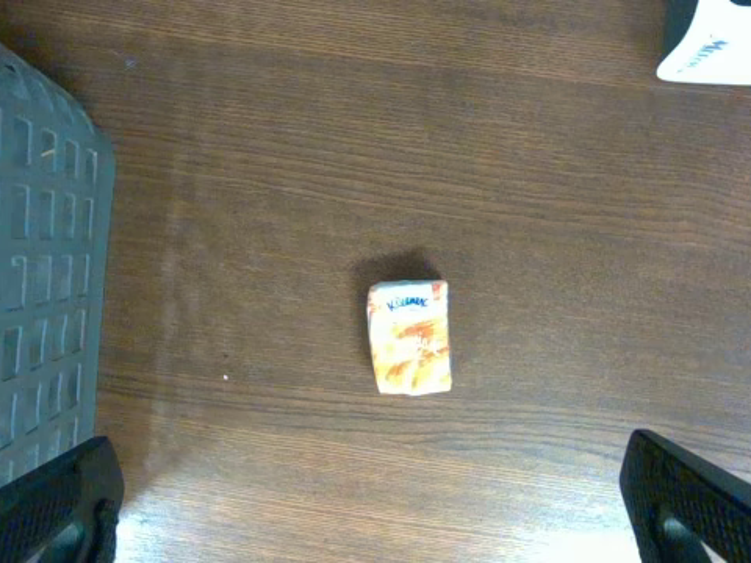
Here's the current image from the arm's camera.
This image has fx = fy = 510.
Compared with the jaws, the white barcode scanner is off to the right.
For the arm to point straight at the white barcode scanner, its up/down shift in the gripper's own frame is 2.7in up.
